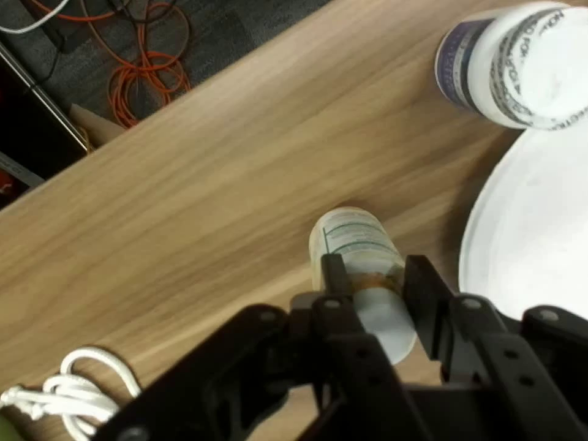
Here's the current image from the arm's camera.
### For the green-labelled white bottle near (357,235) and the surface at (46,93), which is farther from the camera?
The surface at (46,93) is further away.

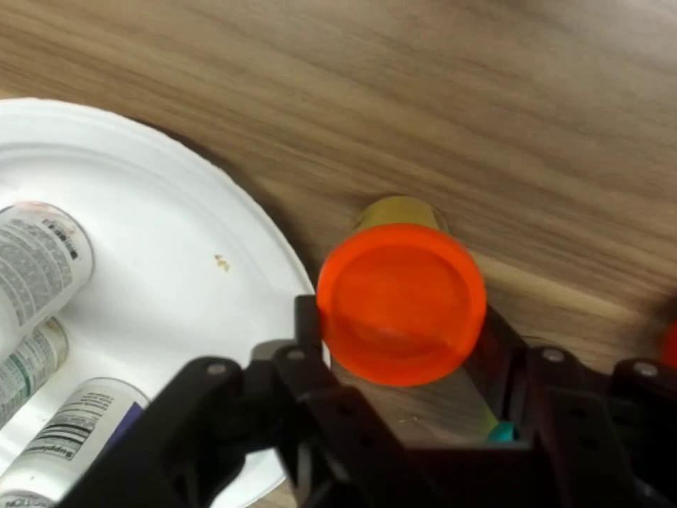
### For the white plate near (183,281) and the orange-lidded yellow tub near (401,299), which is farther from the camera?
The white plate is further away.

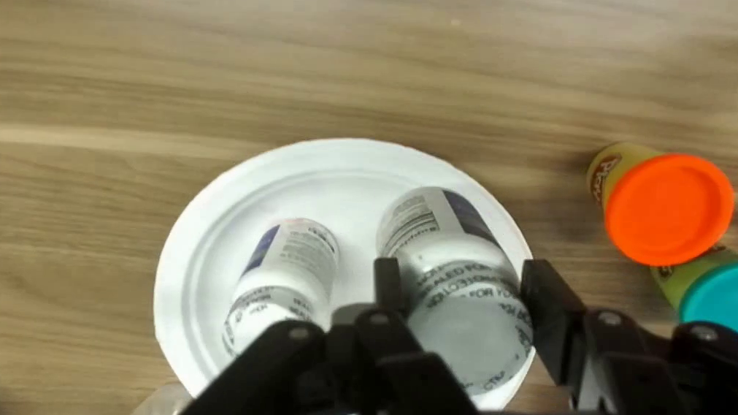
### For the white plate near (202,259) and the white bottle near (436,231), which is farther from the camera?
The white plate is further away.

